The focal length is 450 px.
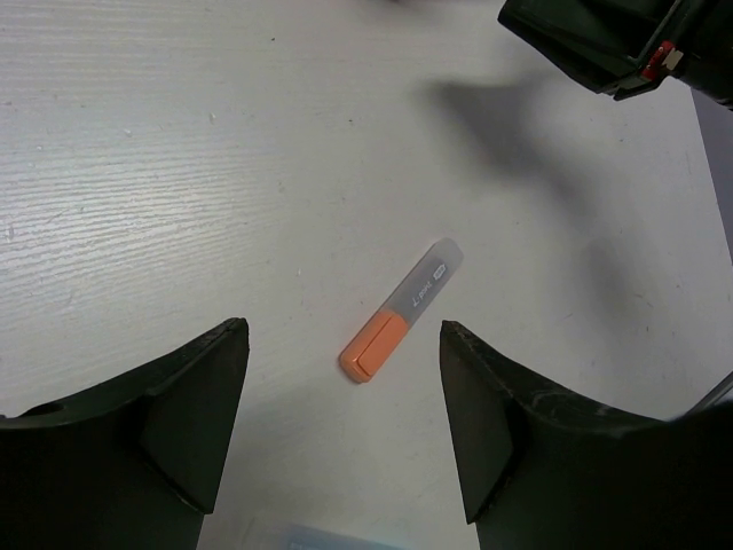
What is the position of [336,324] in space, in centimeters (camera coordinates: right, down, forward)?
(-1.3, 2.8, 27.5)

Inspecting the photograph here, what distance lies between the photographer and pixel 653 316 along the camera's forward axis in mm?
461

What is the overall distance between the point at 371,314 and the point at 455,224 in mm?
99

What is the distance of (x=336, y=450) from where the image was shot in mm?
267

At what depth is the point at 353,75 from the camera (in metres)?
0.298

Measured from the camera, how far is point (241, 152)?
0.835 feet

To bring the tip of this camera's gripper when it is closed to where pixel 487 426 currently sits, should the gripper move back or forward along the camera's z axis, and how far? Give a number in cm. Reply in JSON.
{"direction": "back", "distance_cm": 5.7}

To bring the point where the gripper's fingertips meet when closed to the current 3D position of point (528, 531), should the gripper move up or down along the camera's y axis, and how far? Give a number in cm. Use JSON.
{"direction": "down", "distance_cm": 2.6}

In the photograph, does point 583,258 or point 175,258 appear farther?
point 583,258

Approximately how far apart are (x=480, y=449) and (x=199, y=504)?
6.7cm

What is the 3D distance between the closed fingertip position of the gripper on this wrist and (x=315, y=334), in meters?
0.121

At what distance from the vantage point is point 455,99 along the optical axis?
13.57 inches

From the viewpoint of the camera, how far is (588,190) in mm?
422

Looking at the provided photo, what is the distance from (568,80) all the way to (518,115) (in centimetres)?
9.1

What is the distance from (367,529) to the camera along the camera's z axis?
0.273m

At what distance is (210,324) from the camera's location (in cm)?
23.7

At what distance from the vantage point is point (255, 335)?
0.818ft

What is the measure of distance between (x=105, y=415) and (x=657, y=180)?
1.898ft

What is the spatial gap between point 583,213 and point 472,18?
7.78 inches

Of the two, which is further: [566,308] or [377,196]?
[566,308]

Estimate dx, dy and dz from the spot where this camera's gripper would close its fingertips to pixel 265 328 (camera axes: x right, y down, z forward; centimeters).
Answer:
(-4.7, 1.1, 10.3)

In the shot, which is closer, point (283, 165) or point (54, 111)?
point (54, 111)

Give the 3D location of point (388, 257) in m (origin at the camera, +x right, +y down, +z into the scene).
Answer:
(0.021, -0.015, 0.299)

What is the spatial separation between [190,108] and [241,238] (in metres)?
0.075

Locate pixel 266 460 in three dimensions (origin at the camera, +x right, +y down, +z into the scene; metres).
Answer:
(-0.050, 0.099, 0.246)

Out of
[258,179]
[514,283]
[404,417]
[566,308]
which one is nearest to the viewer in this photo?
[258,179]

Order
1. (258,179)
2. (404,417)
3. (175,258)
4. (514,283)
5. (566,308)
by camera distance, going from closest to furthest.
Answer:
(175,258) → (258,179) → (404,417) → (514,283) → (566,308)
